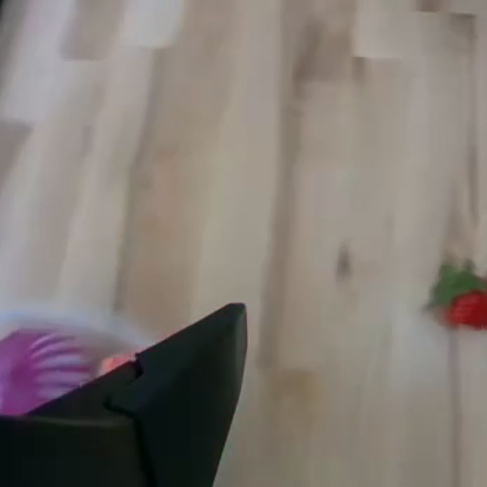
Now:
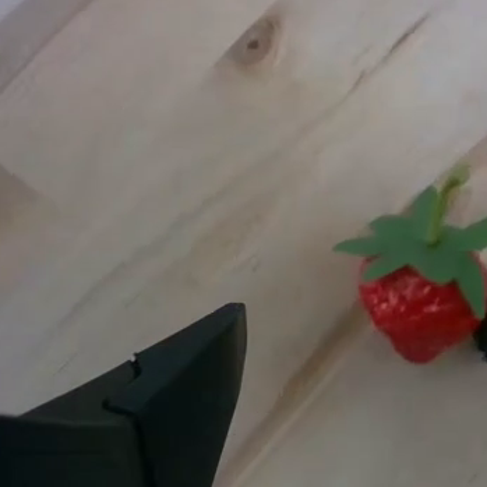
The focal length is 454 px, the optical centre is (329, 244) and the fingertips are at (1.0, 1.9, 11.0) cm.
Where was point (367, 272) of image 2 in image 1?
[443, 309]
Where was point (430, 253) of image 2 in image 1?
[458, 287]
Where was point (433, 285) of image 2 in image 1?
[467, 295]
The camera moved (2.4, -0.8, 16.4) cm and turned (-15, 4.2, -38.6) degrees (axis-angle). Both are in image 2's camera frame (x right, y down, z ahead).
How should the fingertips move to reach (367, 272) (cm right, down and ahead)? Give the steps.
Same point in image 1: (443, 309)
Lens distortion: small
Without the rotation = (443, 309) rotated by (15, -4.2, 38.6) degrees = (383, 243)
Shift in y = 243 − 272 = -29 px
Pixels from centre = 243 − 244 = -1 px
Depth = (focal length × move down − pixels from centre × move ahead) ÷ shift = (454 × (-0.8) − (-1) × 16.4) ÷ (-29) = (-363.2 − (-16.4)) ÷ (-29) = -346.8 ÷ (-29) = 12.0 cm
Right of the camera = (x − centre x) × depth ÷ focal length = (367 − 329) × 12.0 ÷ 454 = 1.0 cm
Down from the camera = (y − centre y) × depth ÷ focal length = (272 − 244) × 12.0 ÷ 454 = 0.7 cm
Offset = (right, down, depth) − fingertips = (1.0, 0.7, 12.0) − (1.0, 1.9, 11.0) = (0.0, -1.2, 1.0) cm
Between the fingers? maybe
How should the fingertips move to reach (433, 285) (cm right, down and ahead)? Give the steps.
Same point in image 1: (467, 295)
Lens distortion: small
Without the rotation = (467, 295) rotated by (15, -4.2, 38.6) degrees = (410, 247)
Shift in y = 247 − 285 = -38 px
Pixels from centre = 247 − 244 = 3 px
Depth = (focal length × move down − pixels from centre × move ahead) ÷ shift = (454 × (-0.8) − 3 × 16.4) ÷ (-38) = (-363.2 − 49.2) ÷ (-38) = -412.4 ÷ (-38) = 10.9 cm
Right of the camera = (x − centre x) × depth ÷ focal length = (433 − 329) × 10.9 ÷ 454 = 2.5 cm
Down from the camera = (y − centre y) × depth ÷ focal length = (285 − 244) × 10.9 ÷ 454 = 1.0 cm
Offset = (right, down, depth) − fingertips = (2.5, 1.0, 10.9) − (1.0, 1.9, 11.0) = (1.5, -0.9, -0.1) cm
Between the fingers? yes
